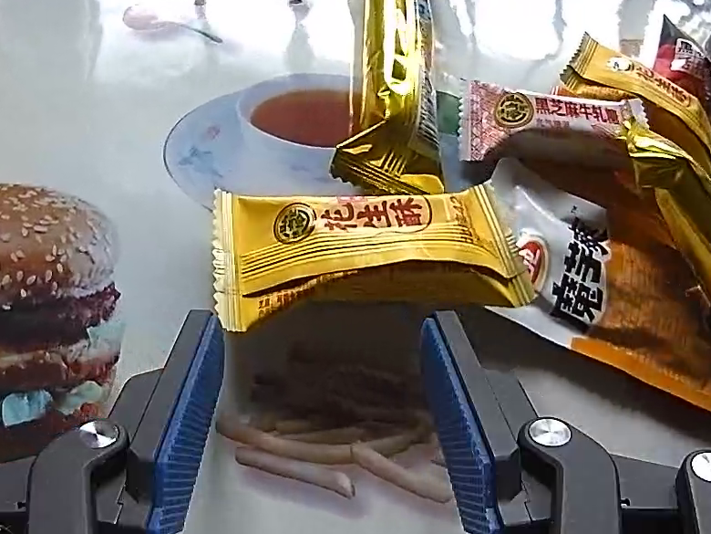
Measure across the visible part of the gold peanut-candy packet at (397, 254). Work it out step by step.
Physical span ≈ 8.0 cm
Endpoints: (214, 261), (517, 251)
Span in pixels = √((517 − 214)² + (261 − 251)²) = 303 px
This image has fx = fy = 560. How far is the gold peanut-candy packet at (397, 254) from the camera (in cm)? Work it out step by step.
Depth = focal length × physical span ÷ span in pixels = 560 × 8.0 ÷ 303 = 14.8 cm
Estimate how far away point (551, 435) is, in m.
0.07
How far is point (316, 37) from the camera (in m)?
0.20
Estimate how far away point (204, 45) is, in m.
0.20
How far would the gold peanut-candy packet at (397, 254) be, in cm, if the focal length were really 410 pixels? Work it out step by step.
Depth = focal length × physical span ÷ span in pixels = 410 × 8.0 ÷ 303 = 10.8 cm
